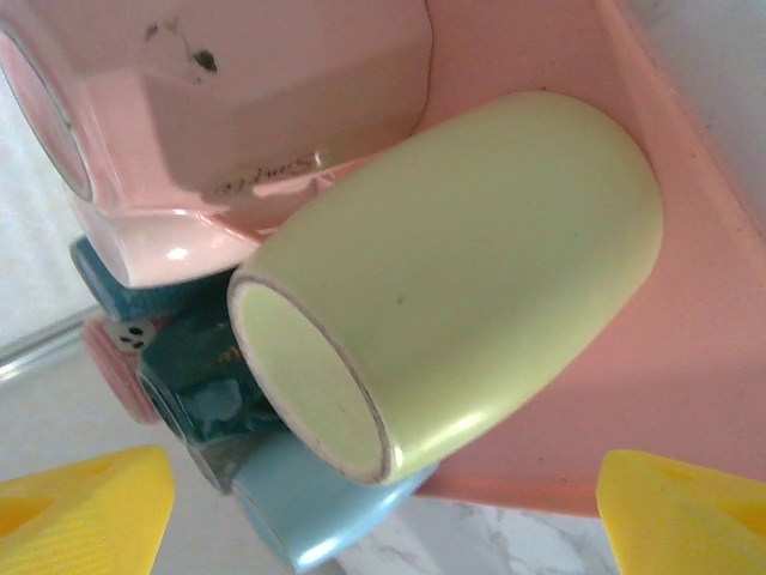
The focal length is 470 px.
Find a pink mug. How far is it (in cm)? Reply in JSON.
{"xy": [165, 107], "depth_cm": 11.1}
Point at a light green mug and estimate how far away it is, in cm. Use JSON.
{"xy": [432, 290], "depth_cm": 8.8}
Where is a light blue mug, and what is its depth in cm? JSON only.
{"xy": [306, 512], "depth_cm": 22.8}
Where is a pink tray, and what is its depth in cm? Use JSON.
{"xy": [668, 383], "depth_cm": 15.8}
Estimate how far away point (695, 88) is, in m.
0.117
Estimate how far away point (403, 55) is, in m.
0.153
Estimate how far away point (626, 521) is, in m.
0.084
